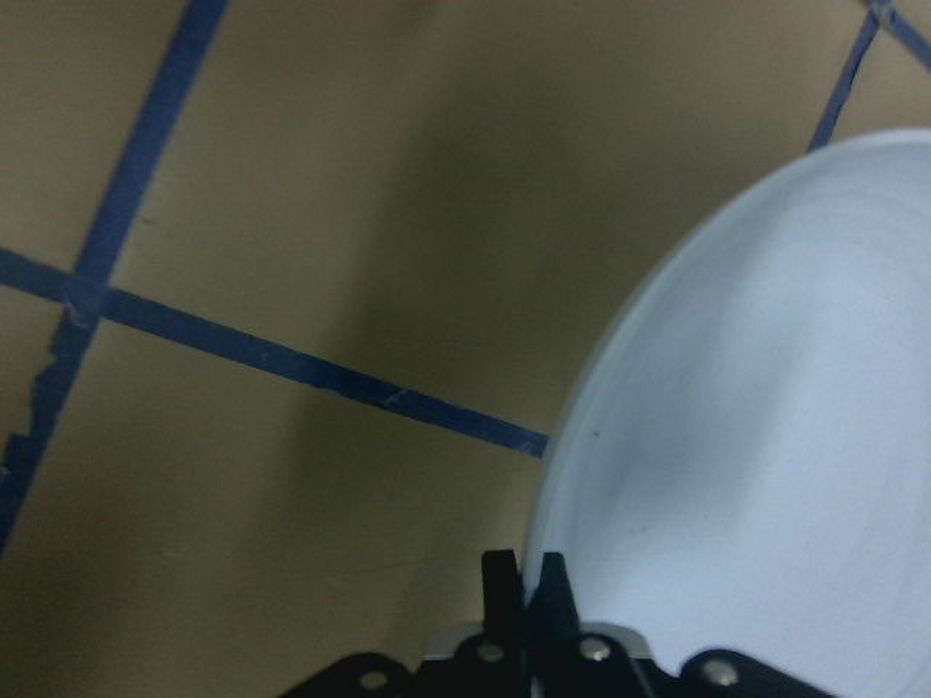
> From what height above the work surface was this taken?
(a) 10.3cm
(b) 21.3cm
(b)
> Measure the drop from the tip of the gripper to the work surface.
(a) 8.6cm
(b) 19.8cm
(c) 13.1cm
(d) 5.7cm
(a)
